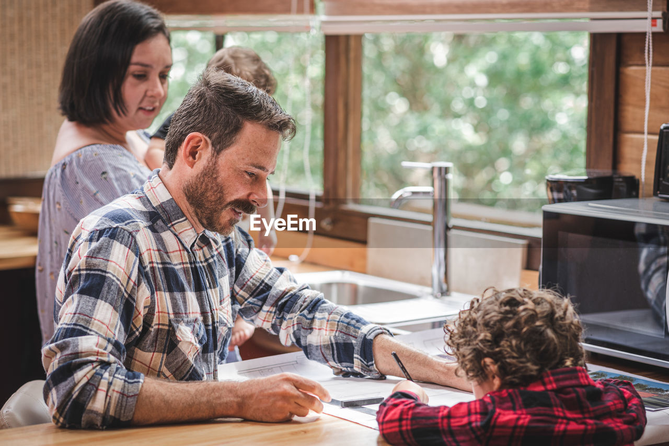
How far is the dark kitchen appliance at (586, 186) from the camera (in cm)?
258.9
